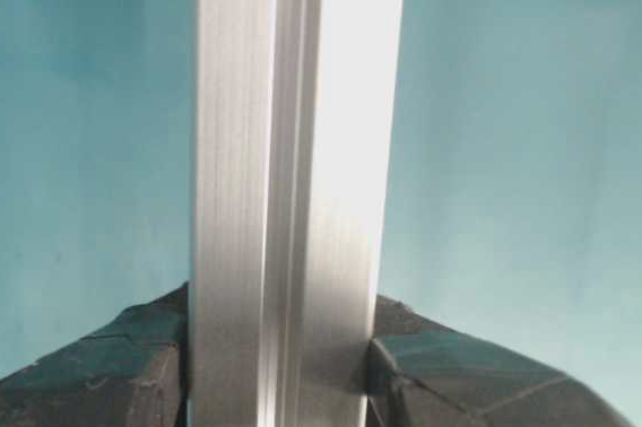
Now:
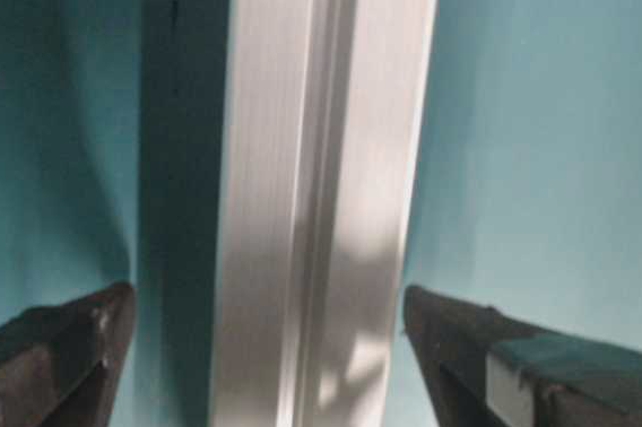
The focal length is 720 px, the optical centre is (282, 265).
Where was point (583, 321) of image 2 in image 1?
[413, 190]
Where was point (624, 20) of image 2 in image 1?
[424, 55]
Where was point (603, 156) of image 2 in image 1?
[418, 114]
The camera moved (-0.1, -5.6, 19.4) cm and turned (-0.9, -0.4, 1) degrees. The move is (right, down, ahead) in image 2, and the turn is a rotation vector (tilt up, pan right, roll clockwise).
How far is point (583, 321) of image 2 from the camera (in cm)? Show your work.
In image 1: (413, 190)
Lens distortion: small
Corrected for the turn = (413, 190) rotated by (0.9, 0.4, -1) degrees = (417, 176)
Shift in x = 417 - 583 = -166 px
Pixels from centre = 417 - 282 = 135 px
Depth = (focal length * move right - pixels from centre * move ahead) / shift = (720 * (-0.1) - 135 * 19.4) / (-166) = (-72 - 2619) / (-166) = -2691 / (-166) = 16.2 cm
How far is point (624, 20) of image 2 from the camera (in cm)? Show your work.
In image 1: (424, 55)
Lens distortion: small
Corrected for the turn = (424, 55) rotated by (0.9, 0.4, -1) degrees = (426, 40)
Shift in x = 426 - 624 = -198 px
Pixels from centre = 426 - 282 = 144 px
Depth = (focal length * move right - pixels from centre * move ahead) / shift = (720 * (-0.1) - 144 * 19.4) / (-198) = (-72 - 2793.6) / (-198) = -2865.6 / (-198) = 14.5 cm
